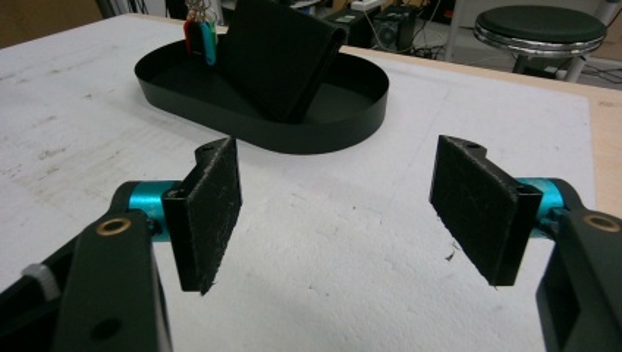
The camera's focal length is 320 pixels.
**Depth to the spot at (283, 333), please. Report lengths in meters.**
0.158 meters

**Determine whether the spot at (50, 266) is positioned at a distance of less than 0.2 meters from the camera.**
yes

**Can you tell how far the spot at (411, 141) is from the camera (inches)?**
10.9 inches

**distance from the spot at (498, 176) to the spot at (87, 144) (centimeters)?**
33.5 centimeters

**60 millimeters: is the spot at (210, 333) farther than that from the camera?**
yes

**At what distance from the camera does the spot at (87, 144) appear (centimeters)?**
29.5 centimeters

